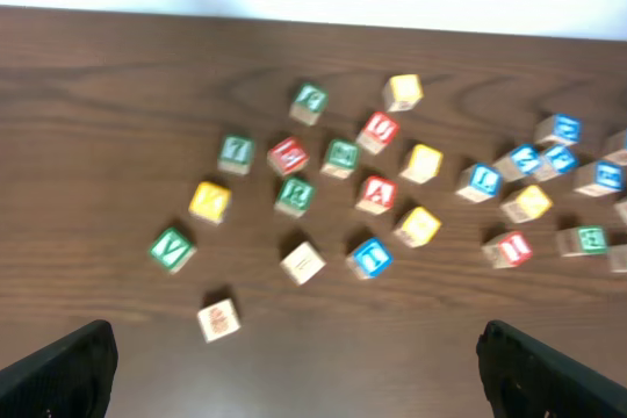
[request] Are the fingertips left or right of the fish-picture cube at 380,129 from this viewpoint?
[reply] Left
[request] When the fish-picture cube at 380,129 is moved to the yellow cube at 210,202, does it go right or left in the photo?
[reply] Left
[request] Quick one: in the image, is the fish-picture cube at 380,129 down or up from the yellow cube at 210,202?
[reply] Up
